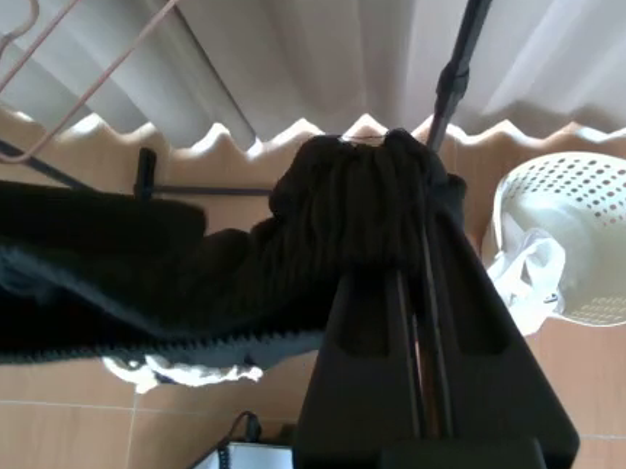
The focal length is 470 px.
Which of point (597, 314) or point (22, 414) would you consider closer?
point (597, 314)

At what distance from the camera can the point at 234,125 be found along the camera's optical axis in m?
1.26

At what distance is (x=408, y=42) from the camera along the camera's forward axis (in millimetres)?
901

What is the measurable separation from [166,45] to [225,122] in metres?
0.32

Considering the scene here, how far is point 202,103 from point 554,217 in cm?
98.5

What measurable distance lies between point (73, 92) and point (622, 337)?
1.54 m

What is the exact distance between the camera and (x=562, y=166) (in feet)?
3.39

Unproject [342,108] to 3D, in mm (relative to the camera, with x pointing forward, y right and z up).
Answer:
(1228, 79, 330)

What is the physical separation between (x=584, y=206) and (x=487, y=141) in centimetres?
33.1

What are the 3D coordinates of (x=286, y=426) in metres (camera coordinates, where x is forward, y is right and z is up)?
(1.205, -0.062, -0.482)

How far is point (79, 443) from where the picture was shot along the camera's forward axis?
1.27 metres

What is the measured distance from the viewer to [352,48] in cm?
99.3

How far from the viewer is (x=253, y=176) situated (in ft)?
4.60

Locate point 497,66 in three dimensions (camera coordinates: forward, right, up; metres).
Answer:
(0.965, 0.395, 0.361)

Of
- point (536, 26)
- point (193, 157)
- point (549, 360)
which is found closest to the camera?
point (536, 26)

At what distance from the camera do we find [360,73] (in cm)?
110.6

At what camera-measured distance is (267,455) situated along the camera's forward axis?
0.99 m

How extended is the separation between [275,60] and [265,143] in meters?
0.40

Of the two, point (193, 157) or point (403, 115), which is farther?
point (193, 157)

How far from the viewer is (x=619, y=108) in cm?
109.7

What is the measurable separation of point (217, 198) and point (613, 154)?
1.16 meters

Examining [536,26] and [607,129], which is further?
[607,129]

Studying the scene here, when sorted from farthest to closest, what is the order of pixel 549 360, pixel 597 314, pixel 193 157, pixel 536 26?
pixel 193 157 > pixel 549 360 > pixel 597 314 > pixel 536 26
